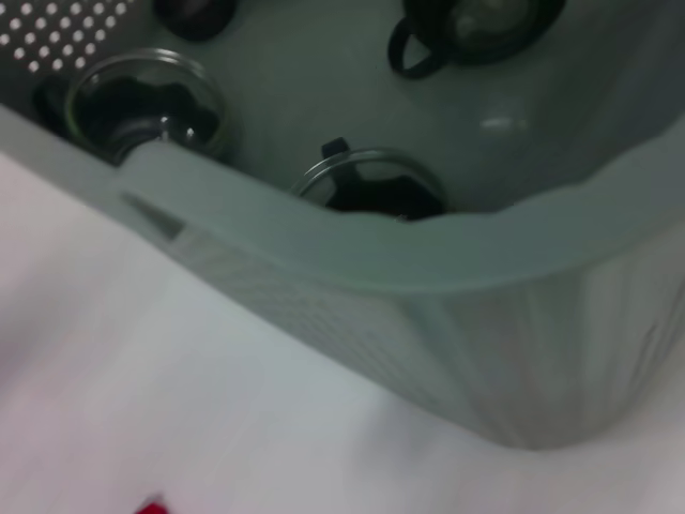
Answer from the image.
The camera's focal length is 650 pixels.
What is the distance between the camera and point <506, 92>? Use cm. Approximately 31.0 cm.
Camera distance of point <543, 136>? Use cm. Approximately 29.4 cm.
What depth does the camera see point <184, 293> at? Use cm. Approximately 32.8 cm.
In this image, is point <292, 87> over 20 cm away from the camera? Yes.
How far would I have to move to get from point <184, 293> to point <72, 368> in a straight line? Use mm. Approximately 70 mm.
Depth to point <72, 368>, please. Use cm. Approximately 33.4 cm.
